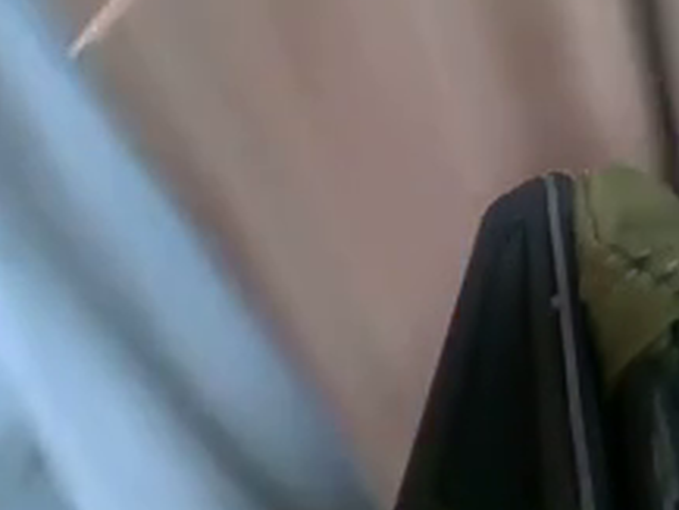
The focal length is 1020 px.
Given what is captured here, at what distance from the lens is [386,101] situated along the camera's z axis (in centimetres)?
88.9

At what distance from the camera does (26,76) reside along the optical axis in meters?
0.228

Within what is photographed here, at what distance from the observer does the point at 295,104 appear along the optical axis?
33.36 inches

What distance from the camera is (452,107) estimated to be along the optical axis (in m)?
0.925

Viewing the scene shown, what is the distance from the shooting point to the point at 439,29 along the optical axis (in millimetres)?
885

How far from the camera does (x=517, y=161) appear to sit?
99.7 cm

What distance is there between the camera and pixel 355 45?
849 mm

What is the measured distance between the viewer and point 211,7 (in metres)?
0.776

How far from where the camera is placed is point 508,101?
95.9 cm
